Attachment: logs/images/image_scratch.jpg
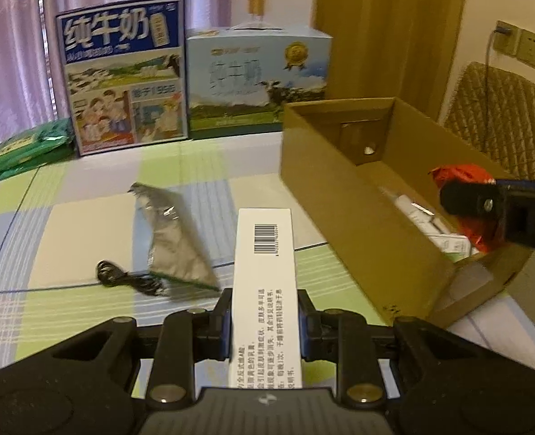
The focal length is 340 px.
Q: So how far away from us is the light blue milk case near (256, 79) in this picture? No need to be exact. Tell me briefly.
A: 59 centimeters or so.
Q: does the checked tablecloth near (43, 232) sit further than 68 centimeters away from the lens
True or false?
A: false
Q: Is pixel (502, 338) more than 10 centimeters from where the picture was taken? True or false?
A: true
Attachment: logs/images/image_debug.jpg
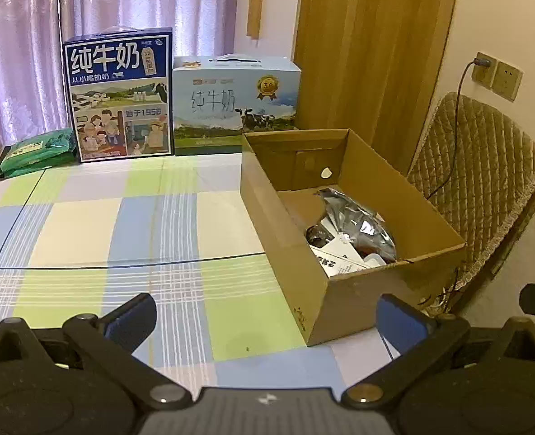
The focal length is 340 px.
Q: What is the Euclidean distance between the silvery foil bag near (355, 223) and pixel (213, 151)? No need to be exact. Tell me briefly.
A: The distance is about 39 centimeters.
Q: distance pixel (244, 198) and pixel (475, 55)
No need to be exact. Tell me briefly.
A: Just about 79 centimeters.
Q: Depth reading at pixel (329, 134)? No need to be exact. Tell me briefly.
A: 61 centimeters.
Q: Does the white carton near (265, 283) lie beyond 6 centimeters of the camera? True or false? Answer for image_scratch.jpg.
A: true
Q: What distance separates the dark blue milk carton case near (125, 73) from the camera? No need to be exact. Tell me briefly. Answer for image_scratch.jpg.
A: Looks like 51 centimeters.
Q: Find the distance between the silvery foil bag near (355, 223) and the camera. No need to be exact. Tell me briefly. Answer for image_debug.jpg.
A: Close to 50 centimeters.
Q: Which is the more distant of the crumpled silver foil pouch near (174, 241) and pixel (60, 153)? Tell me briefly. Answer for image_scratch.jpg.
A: Pixel (60, 153).
